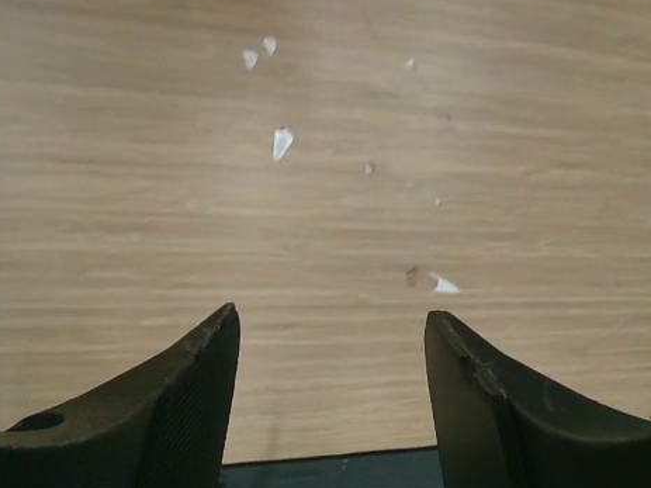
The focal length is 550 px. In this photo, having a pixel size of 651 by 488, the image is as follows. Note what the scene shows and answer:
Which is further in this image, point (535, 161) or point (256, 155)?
point (535, 161)

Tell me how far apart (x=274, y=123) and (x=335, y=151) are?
0.109ft

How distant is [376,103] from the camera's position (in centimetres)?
26.4

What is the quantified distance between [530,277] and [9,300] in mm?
291

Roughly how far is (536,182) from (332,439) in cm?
21.5

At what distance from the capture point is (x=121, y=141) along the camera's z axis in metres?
0.250

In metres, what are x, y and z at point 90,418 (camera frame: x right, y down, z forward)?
(-0.033, 0.024, 0.077)

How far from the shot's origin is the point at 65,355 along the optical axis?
30.0 centimetres

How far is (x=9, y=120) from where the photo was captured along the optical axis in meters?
0.237

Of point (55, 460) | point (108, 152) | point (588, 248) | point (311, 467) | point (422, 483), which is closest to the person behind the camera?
point (55, 460)

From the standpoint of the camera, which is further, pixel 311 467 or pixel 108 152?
pixel 311 467

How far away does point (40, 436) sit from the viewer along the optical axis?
0.217ft

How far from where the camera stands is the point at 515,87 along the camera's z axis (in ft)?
0.899

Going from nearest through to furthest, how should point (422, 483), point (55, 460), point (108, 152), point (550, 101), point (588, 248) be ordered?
1. point (55, 460)
2. point (108, 152)
3. point (550, 101)
4. point (588, 248)
5. point (422, 483)

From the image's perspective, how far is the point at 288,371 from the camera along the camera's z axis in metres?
0.338

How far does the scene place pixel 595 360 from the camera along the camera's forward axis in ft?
1.283

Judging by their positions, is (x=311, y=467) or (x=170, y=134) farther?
(x=311, y=467)

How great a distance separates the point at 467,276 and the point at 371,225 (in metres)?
0.073

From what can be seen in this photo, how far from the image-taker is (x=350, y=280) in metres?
0.313

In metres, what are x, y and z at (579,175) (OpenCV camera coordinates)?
(0.145, -0.039, 0.308)

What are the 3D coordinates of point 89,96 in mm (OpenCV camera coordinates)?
(-100, -63, 238)

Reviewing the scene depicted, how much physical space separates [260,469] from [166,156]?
0.227 meters

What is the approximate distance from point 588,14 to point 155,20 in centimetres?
20.1
